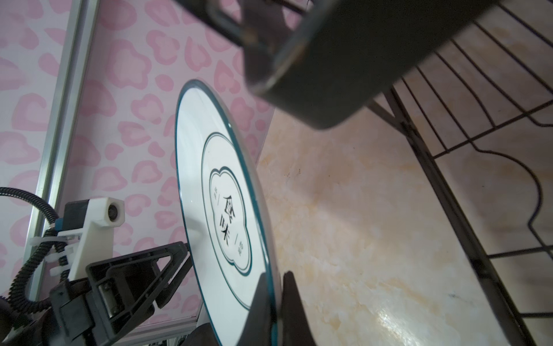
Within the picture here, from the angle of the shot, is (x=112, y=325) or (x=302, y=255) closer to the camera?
(x=112, y=325)

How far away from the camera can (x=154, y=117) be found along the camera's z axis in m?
0.46

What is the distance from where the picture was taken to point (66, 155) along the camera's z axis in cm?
36.9

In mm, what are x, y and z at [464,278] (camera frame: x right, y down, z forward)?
(178, 91, 180)

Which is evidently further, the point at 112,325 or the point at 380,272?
the point at 380,272

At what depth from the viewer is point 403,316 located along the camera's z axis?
21.1 cm

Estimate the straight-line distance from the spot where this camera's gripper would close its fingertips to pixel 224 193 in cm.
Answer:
8.0

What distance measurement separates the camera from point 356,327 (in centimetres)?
24.7

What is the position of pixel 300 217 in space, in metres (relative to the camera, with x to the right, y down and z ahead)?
(0.047, 0.075, 0.359)

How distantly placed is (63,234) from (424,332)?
0.39 m

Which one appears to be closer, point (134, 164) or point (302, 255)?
point (302, 255)

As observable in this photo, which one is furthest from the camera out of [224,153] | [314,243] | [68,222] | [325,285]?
[314,243]

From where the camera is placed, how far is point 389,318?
0.724ft

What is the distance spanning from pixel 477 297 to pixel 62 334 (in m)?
0.37

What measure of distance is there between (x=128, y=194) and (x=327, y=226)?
470 millimetres

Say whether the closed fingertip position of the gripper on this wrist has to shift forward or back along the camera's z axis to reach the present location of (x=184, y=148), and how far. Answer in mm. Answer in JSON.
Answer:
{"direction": "forward", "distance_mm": 104}

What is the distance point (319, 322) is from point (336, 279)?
0.07 meters

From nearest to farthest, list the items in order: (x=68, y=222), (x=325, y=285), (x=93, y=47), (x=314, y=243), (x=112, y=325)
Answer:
1. (x=112, y=325)
2. (x=68, y=222)
3. (x=325, y=285)
4. (x=314, y=243)
5. (x=93, y=47)

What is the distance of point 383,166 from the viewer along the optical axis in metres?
0.26

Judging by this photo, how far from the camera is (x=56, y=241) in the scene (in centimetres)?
20.1

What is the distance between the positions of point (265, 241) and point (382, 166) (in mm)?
240

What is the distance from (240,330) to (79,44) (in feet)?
1.61

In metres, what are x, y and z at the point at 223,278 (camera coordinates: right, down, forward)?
(-0.049, 0.093, 0.184)

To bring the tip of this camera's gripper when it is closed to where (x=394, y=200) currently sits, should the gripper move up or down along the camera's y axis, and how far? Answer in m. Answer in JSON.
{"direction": "up", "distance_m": 0.020}

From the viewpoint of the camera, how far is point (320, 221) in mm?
322

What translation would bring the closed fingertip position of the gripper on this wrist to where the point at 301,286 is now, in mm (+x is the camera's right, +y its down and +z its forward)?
(46, 128, 233)

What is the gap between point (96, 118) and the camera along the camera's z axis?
1.324ft
